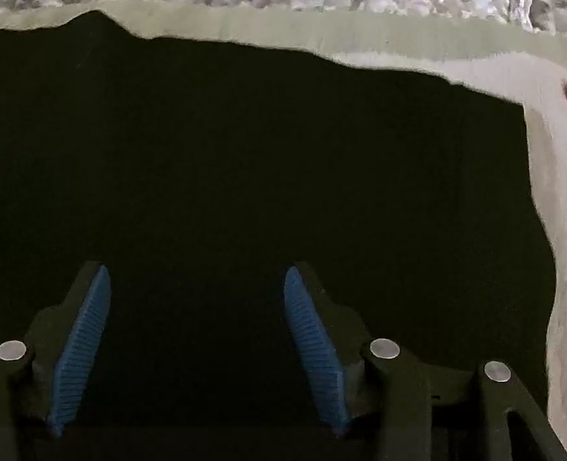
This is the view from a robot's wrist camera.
[request] Compared with pixel column 468, row 337, is the pants seen at column 230, row 156 farther from the camera? (yes/no)
[reply] yes
[request] Which has the larger depth value, pixel column 193, row 40 or pixel column 77, row 202?
[reply] Depth comparison of pixel column 193, row 40 and pixel column 77, row 202: the farther is pixel column 193, row 40.
[request] Estimate how far from the lens pixel column 459, row 31 is.
[reply] The camera is separated from pixel column 459, row 31 by 0.288 m.
[request] Tell me the distance from the viewpoint to pixel column 191, row 241.
[reply] From the lens, pixel column 191, row 241 is about 0.177 m away.
[request] Can you see whether pixel column 228, row 456 or pixel column 200, row 63 is farther from the camera?
[reply] Out of pixel column 228, row 456 and pixel column 200, row 63, the one further from the camera is pixel column 200, row 63.
[request] Distance from the pants seen at column 230, row 156 to pixel column 459, row 31?
[reply] Pixel column 459, row 31 and the pants seen at column 230, row 156 are 0.236 m apart.
[request] Tell me the distance between pixel column 228, row 456 and pixel column 191, row 241.
[reply] The segment joining pixel column 228, row 456 and pixel column 191, row 241 has a length of 0.095 m.
[request] What is the true 3D distance from pixel column 468, row 337 to pixel column 200, row 63?
[reply] Pixel column 468, row 337 and pixel column 200, row 63 are 0.221 m apart.
